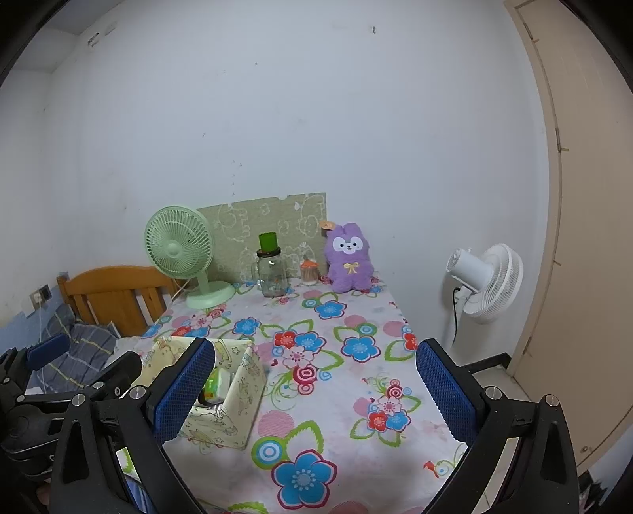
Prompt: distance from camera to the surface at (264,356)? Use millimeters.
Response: 481 mm

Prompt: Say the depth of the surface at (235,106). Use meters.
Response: 0.636 m

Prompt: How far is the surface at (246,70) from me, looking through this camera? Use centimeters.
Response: 58.3 cm

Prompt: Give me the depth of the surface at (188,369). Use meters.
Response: 0.081 m

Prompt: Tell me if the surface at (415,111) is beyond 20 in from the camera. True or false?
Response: true

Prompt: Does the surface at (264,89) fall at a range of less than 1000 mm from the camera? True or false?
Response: true

